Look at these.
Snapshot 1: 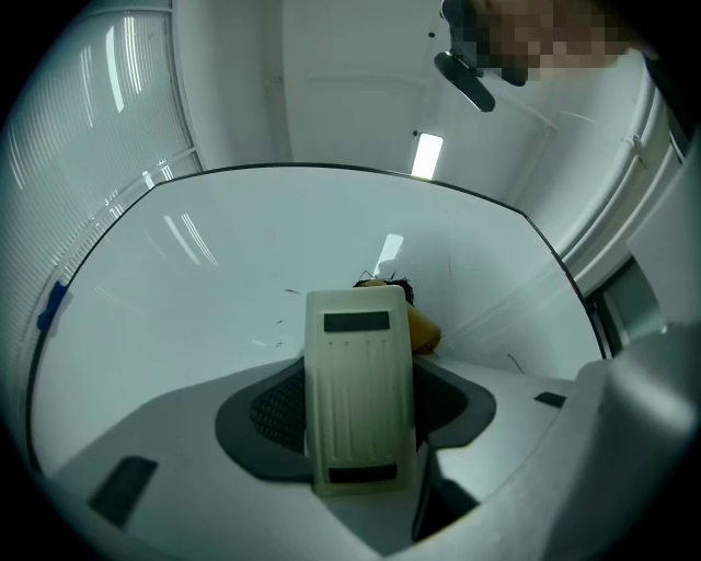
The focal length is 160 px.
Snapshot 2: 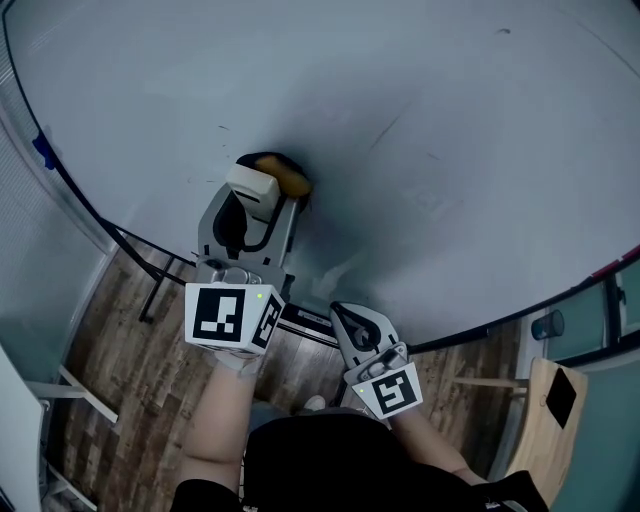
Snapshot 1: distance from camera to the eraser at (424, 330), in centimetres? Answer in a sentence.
Judging by eye, the eraser at (424, 330) is 9.6 centimeters from the camera.
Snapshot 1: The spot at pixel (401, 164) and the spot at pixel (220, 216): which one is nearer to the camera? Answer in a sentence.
Looking at the spot at pixel (401, 164) and the spot at pixel (220, 216), the camera sits closer to the spot at pixel (220, 216).
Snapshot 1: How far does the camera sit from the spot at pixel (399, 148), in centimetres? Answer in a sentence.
From the lens, the spot at pixel (399, 148) is about 146.8 centimeters away.
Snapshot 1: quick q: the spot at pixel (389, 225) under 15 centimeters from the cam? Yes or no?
No
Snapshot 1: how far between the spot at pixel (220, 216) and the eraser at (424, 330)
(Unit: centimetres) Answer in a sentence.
The distance of the spot at pixel (220, 216) from the eraser at (424, 330) is about 30.8 centimeters.
